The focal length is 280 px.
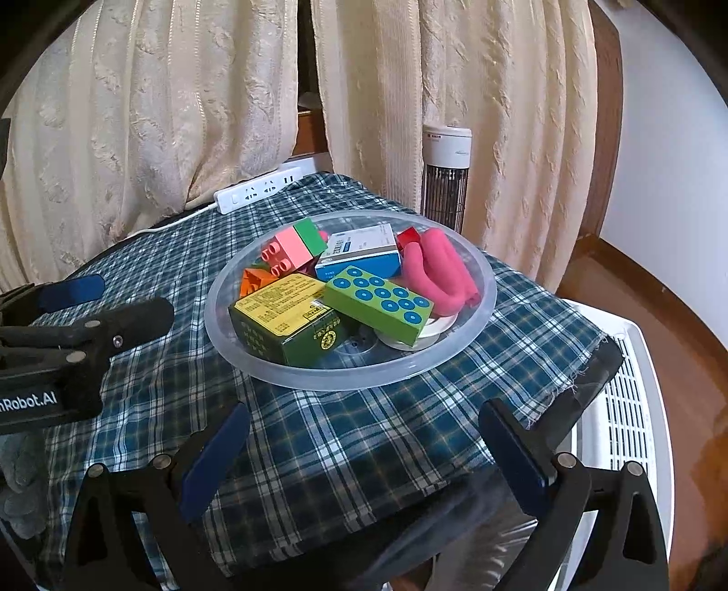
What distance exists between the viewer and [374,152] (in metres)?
0.553

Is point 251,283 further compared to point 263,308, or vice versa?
point 251,283

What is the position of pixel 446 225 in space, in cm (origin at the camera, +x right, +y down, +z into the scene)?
(20.6, -24.3, 67.0)

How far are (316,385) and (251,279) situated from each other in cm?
12.8

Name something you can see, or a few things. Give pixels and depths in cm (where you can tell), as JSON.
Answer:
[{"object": "white-blue box", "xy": [360, 250], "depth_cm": 21.4}, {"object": "clear plastic bowl", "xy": [482, 291]}, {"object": "pink-and-green brick", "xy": [294, 246], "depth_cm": 20.6}, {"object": "pink foam grip", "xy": [439, 273], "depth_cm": 18.3}, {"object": "yellow-green box", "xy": [287, 314], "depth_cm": 16.4}, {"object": "white rack", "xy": [628, 409]}]

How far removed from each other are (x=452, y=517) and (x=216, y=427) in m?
0.113

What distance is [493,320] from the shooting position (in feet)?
0.658

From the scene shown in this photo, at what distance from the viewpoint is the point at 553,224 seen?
1.010 m

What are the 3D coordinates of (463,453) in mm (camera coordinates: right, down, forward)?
(51, 70, 129)

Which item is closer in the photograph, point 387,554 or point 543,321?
point 387,554

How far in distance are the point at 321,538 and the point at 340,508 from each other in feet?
0.063

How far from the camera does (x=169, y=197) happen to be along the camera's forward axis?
421 mm

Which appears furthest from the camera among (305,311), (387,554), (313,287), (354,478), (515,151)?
(515,151)

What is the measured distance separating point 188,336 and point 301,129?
55.1cm

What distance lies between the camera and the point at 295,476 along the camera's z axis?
12.7 centimetres

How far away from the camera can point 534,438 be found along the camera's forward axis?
74mm

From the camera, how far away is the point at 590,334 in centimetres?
17.5

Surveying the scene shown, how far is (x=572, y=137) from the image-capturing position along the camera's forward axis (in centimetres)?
72.8
